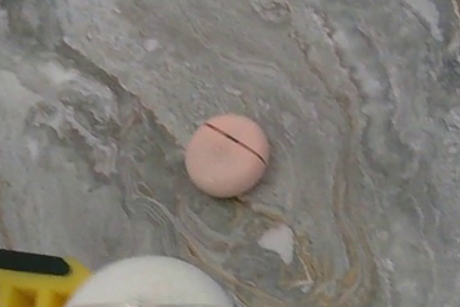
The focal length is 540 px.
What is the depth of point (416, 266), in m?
0.261
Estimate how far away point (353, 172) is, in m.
0.294
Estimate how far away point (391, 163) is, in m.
0.288
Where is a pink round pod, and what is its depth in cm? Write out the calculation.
Pixel: (226, 153)
Opposite edges: (197, 186), (258, 126)
Apparent size = sqrt((258 - 197)^2 + (186 - 126)^2) = 86 px
Physical size ≈ 4.9 cm
Distance = focal length * physical size / apparent size = 540 * 4.9 / 86 = 30.8 cm
